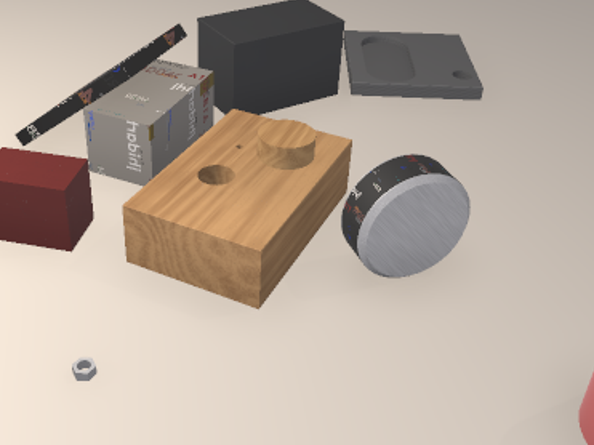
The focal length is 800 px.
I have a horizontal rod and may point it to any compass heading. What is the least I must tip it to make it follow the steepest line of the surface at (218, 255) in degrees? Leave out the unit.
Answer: 90
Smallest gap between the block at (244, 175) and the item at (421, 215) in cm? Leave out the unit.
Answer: 3
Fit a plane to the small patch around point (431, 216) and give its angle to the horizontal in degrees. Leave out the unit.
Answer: 90
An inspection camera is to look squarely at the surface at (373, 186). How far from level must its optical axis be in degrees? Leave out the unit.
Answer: 48
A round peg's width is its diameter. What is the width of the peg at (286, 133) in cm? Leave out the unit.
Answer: 4
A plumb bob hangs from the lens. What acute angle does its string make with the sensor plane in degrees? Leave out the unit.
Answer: 36
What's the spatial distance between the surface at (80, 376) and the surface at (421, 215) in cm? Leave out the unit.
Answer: 24
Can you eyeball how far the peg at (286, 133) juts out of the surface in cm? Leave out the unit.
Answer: 2
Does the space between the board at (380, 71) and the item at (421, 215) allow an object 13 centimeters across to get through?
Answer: Yes.
